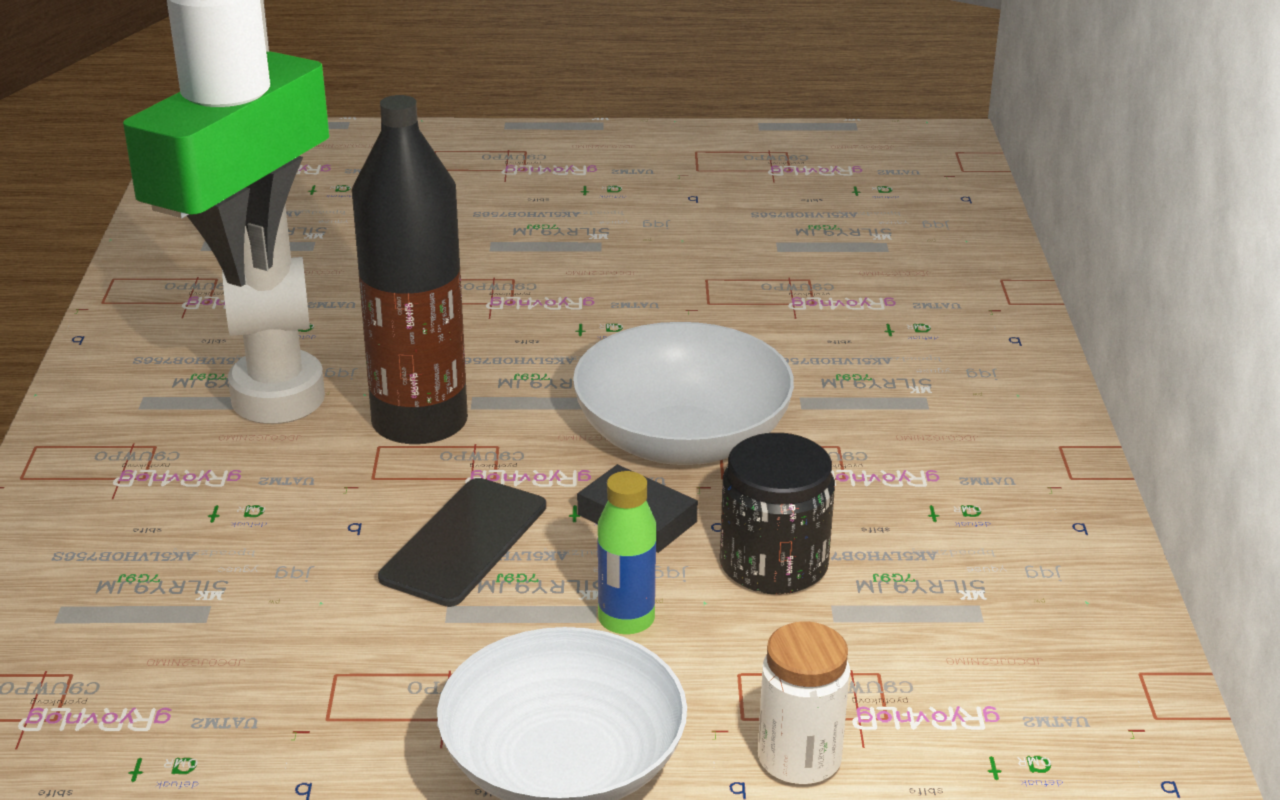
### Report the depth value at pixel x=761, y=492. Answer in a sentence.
Pixel x=761, y=492 has a depth from the camera of 1.44 m.

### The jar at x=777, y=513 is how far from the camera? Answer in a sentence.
Along the camera's viewing axis, the jar at x=777, y=513 is 1.44 m out.

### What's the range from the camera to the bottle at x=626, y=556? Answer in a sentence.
In camera coordinates, the bottle at x=626, y=556 has a depth of 1.41 m.

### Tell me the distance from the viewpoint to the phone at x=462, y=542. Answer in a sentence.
The range from the camera to the phone at x=462, y=542 is 1.53 m.

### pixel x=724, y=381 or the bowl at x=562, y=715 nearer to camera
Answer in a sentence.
Of pixel x=724, y=381 and the bowl at x=562, y=715, the camera is closer to the bowl at x=562, y=715.

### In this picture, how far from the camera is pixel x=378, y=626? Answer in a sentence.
The camera depth at pixel x=378, y=626 is 1.46 m.

